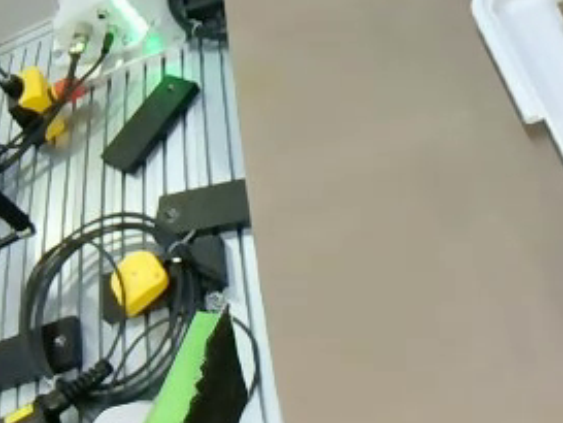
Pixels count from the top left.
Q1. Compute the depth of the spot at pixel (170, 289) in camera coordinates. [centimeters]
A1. 80.6

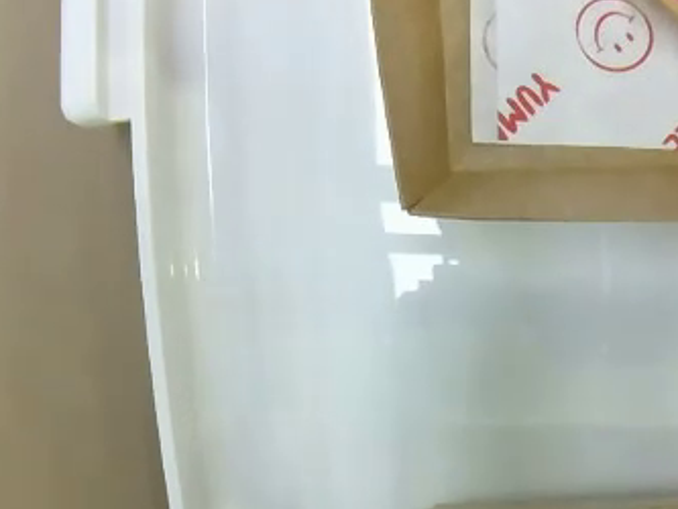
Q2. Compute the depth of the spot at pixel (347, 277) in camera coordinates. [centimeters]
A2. 16.7

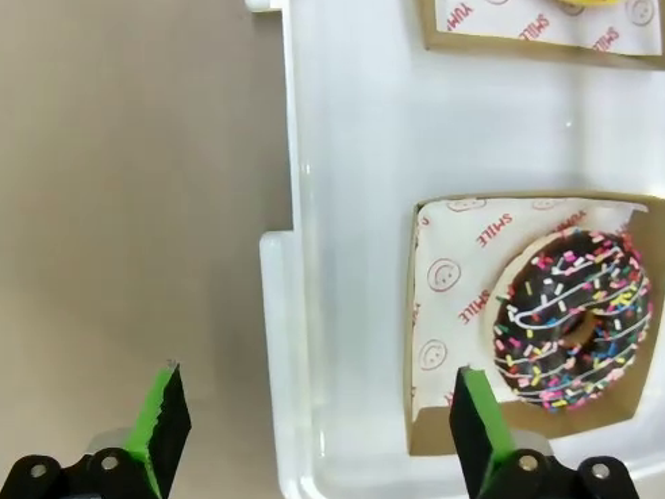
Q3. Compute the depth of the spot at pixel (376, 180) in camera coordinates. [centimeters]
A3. 23.0

